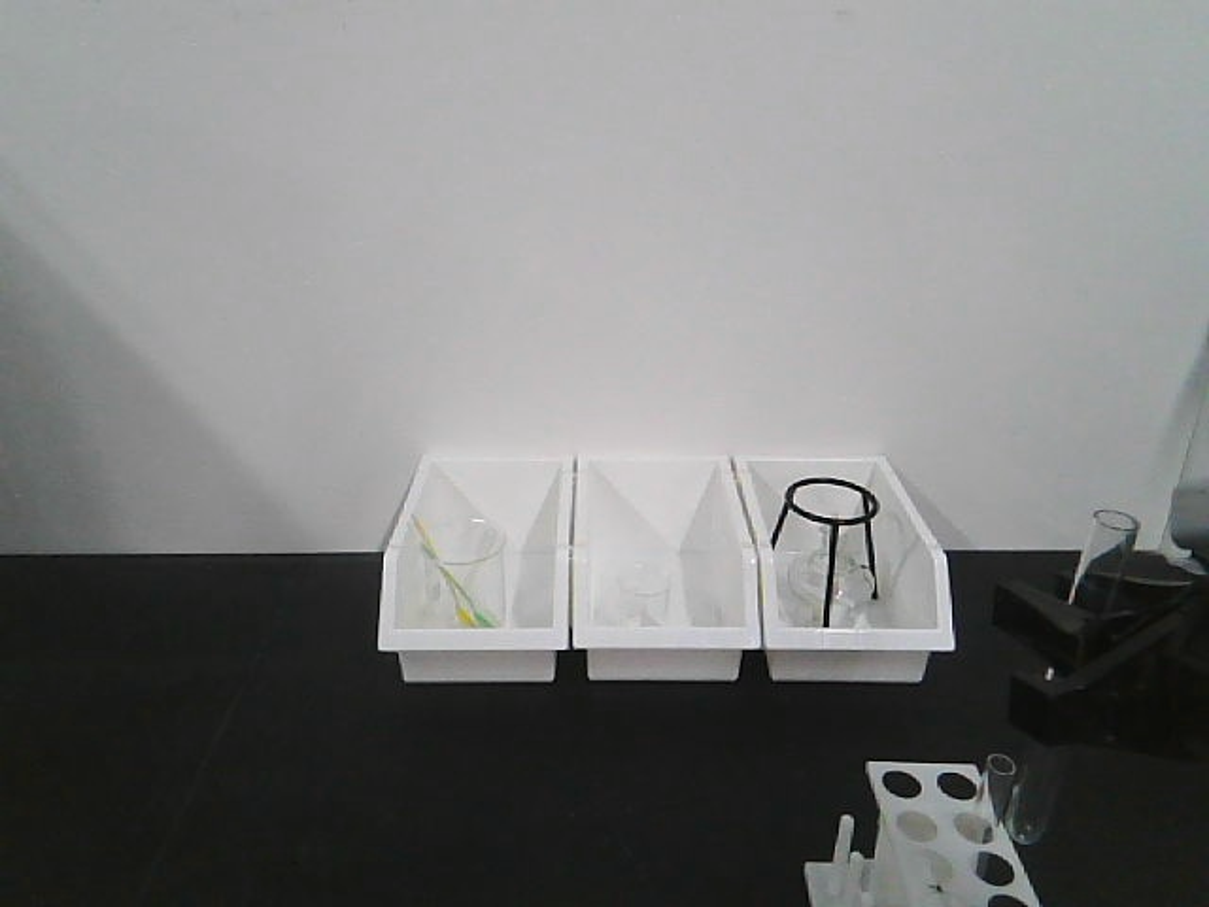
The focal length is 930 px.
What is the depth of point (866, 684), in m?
0.802
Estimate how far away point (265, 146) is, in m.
0.824
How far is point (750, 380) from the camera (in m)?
0.912
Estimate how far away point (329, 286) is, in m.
0.872
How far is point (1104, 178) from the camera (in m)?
0.839
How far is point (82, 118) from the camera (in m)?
0.807
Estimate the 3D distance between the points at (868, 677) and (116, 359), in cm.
76.1
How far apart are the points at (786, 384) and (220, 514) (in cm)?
59.9
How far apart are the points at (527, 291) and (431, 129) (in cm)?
16.5
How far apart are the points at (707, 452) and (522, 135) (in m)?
0.352
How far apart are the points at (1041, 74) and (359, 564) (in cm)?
78.8
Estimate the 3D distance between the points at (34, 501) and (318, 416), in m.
0.314
